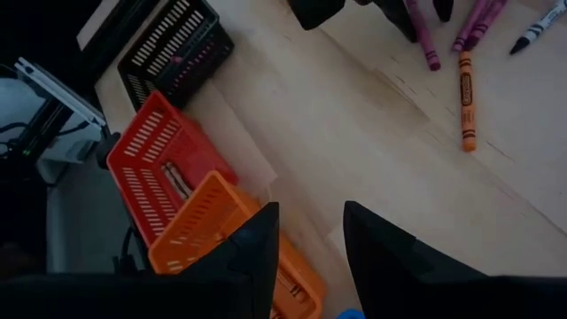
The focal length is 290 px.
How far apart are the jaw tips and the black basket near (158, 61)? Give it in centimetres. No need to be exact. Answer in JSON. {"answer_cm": 41}
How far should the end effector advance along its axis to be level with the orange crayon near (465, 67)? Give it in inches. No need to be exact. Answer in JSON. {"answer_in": 6}
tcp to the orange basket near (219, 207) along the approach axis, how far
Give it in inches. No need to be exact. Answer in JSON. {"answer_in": 7}
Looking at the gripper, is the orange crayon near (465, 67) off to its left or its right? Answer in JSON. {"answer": "right"}
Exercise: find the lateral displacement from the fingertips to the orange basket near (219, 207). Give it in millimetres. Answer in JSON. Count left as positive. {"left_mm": 78}
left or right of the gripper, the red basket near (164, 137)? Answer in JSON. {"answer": "left"}
